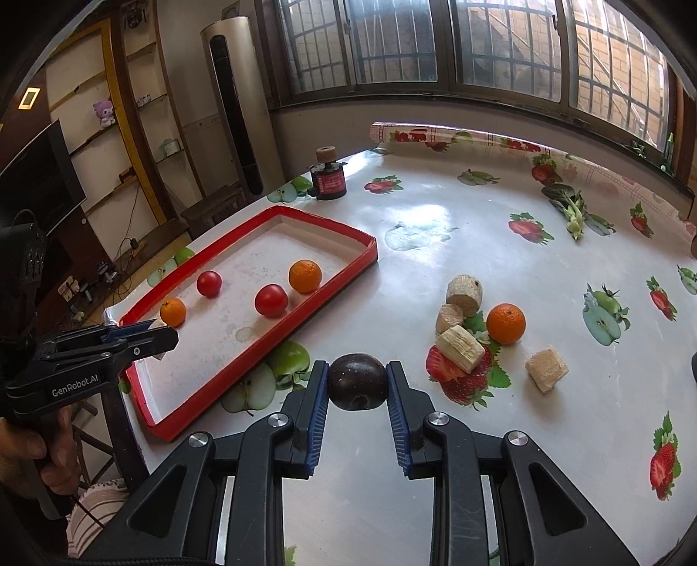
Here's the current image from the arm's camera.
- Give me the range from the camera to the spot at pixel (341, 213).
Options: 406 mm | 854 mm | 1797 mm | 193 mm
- 406 mm
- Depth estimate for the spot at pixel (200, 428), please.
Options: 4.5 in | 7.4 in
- 7.4 in
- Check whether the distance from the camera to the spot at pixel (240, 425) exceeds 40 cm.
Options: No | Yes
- No
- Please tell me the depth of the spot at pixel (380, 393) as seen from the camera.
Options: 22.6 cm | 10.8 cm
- 10.8 cm
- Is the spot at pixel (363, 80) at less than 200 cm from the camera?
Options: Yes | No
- Yes
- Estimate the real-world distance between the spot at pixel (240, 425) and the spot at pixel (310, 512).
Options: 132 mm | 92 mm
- 92 mm
